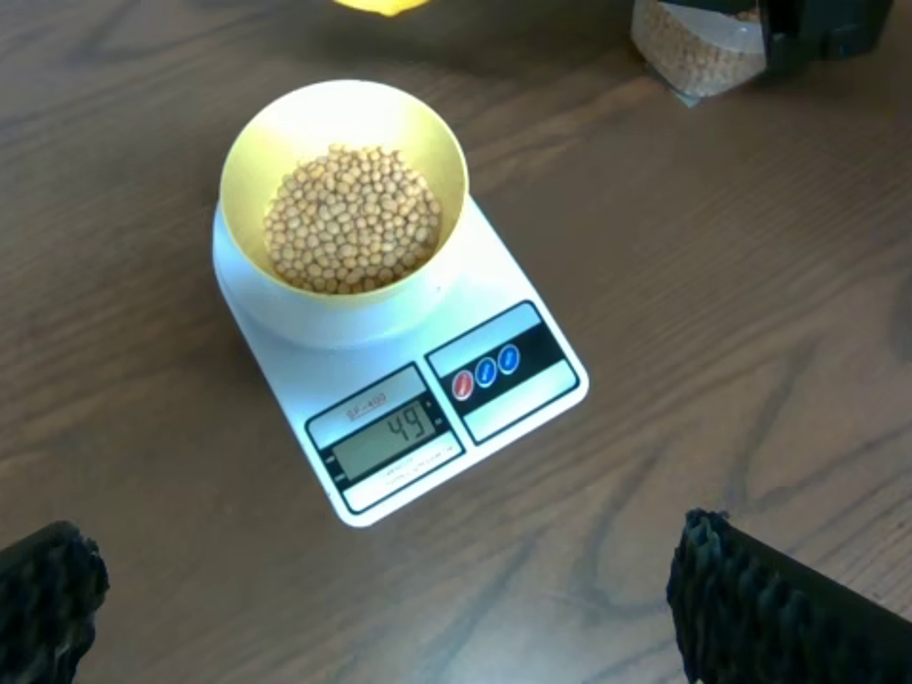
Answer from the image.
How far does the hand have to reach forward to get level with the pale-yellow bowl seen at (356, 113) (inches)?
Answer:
Approximately 10.9 inches.
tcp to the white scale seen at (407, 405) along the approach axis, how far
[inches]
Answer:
8.2 inches ahead.
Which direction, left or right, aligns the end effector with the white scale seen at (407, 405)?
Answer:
Looks like right.
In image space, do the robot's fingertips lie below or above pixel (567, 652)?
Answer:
The robot's fingertips appear above pixel (567, 652) in the image.
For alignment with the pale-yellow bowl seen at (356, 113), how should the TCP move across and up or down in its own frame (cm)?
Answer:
It's 1.7 centimetres to the left and 3.8 centimetres up.
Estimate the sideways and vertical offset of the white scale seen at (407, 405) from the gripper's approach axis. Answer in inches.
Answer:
In the gripper's frame, pointing the fingers straight at the white scale seen at (407, 405) calls for a shift of 0.4 inches to the right and 4.0 inches down.
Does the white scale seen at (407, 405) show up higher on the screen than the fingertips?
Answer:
Yes.
